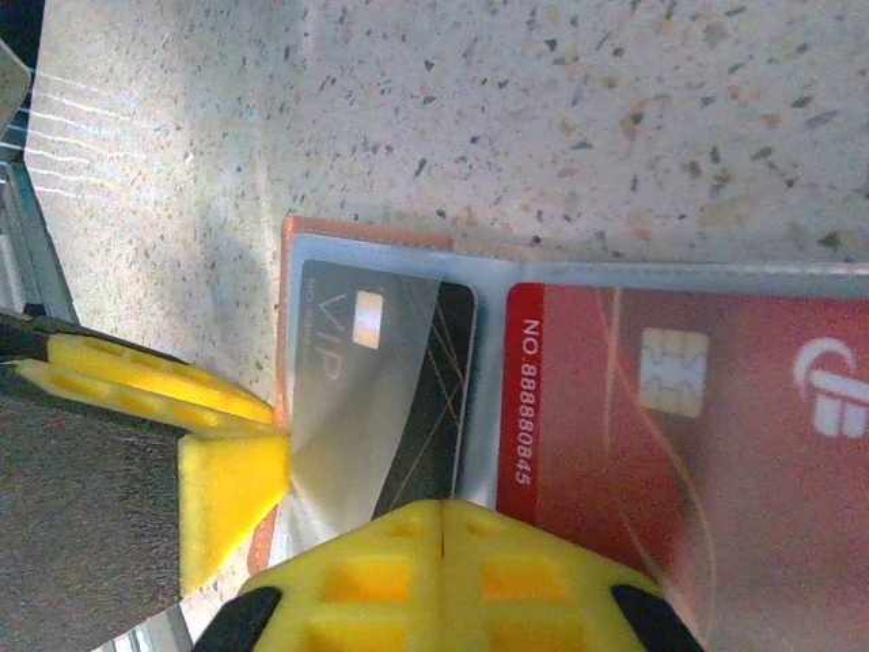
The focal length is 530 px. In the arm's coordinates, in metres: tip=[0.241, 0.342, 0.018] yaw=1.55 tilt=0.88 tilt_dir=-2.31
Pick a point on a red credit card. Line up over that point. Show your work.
Red credit card: at (686, 428)
Spot straight below the gripper: (482, 516)
Offset right in the image ≈ 0.041 m
Offset up in the image ≈ 0.020 m
Image right, in the arm's axes = (cos(yaw), sin(yaw)) = (cos(1.55), sin(1.55)) = (0.021, 1.000)
Image up, in the arm's axes = (-sin(yaw), cos(yaw)) = (-1.000, 0.021)
Move = offset right × image right + offset up × image up = 0.041 × (0.021, 1.000) + 0.020 × (-1.000, 0.021) = (-0.019, 0.041) m
Goal = tip + move = (0.241, 0.342) + (-0.019, 0.041) = (0.222, 0.383) m
Length of the move = √((-0.019)² + 0.041²) = 0.045 m
Already lined up (within 0.02 m)? 0.045 ≥ 0.02, so no
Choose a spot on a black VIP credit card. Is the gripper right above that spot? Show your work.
Black VIP credit card: at (384, 338)
Spot straight below the gripper: (482, 516)
Offset right in the image ≈ -0.015 m
Offset up in the image ≈ 0.034 m
Image right, in the arm's axes = (cos(yaw), sin(yaw)) = (cos(1.55), sin(1.55)) = (0.021, 1.000)
Image up, in the arm's axes = (-sin(yaw), cos(yaw)) = (-1.000, 0.021)
Move = offset right × image right + offset up × image up = -0.015 × (0.021, 1.000) + 0.034 × (-1.000, 0.021) = (-0.034, -0.014) m
Goal = tip + move = (0.241, 0.342) + (-0.034, -0.014) = (0.207, 0.328) m
Length of the move = √((-0.034)² + (-0.014)²) = 0.037 m
Lined up (within 0.02 m)? 0.037 ≥ 0.02, so no
